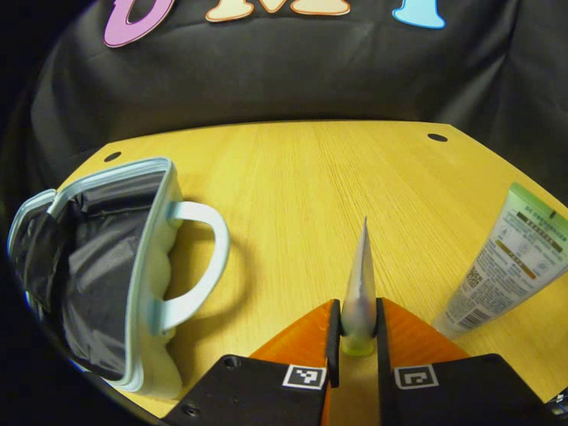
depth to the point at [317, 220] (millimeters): 272
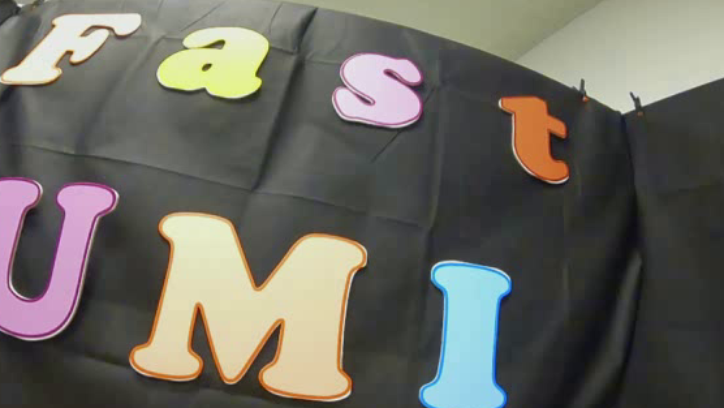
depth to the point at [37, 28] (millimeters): 807
